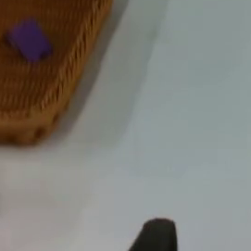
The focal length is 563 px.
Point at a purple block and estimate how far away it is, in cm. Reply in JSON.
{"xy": [28, 40], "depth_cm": 61.6}
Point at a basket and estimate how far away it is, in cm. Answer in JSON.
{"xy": [0, 122], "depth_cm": 50.0}
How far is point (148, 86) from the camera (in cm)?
60.0
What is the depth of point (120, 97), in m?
0.588
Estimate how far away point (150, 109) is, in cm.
57.6
